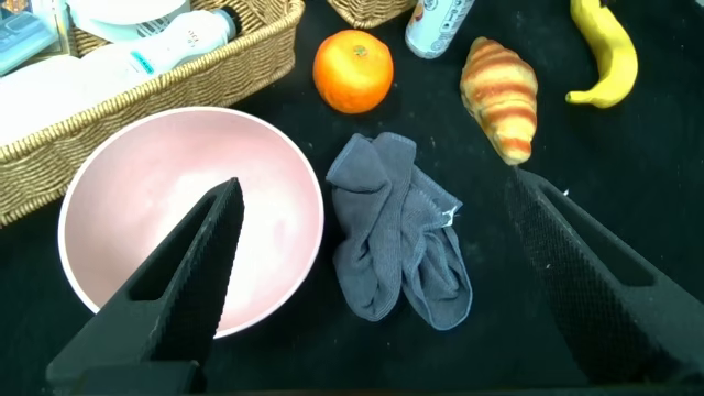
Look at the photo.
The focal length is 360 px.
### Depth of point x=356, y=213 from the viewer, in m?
0.263 m

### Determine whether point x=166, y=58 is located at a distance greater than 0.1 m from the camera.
Yes

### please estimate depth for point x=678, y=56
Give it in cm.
48.7 cm

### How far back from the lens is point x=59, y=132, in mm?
216 mm

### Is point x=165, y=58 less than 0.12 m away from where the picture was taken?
No

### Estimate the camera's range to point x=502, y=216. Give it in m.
0.333 m

